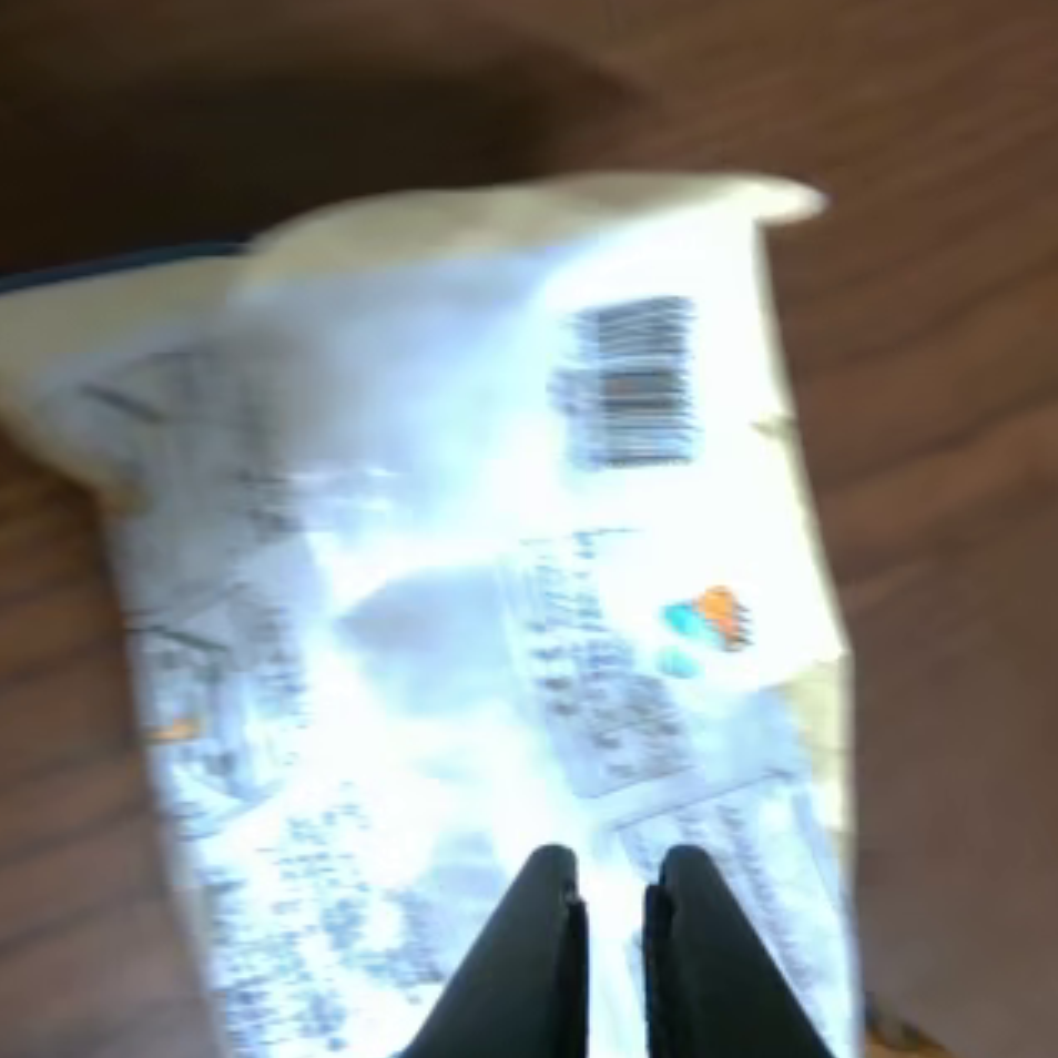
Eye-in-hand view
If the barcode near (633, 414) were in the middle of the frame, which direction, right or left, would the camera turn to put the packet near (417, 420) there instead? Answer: left
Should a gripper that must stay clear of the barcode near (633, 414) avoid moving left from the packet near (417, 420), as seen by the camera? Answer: no
